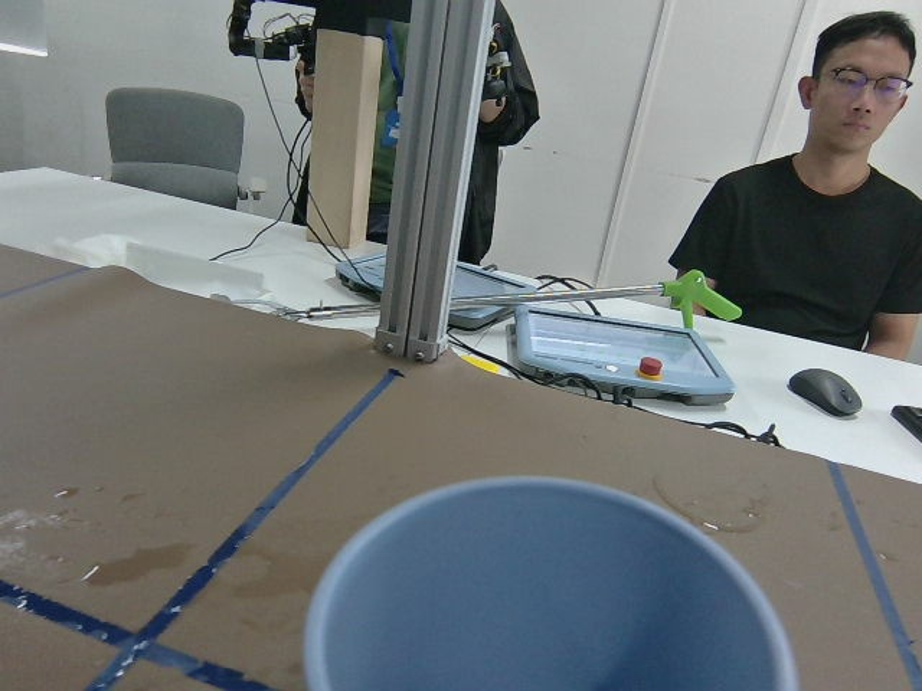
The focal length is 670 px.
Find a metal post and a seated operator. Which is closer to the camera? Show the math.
Metal post: pixel (432, 172), depth ≈ 58.2 cm
Seated operator: pixel (829, 202), depth ≈ 137.5 cm
Comparison: 58.2 < 137.5
Answer: metal post
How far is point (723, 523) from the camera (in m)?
0.488
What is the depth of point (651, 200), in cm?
240.4
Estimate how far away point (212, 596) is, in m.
0.355
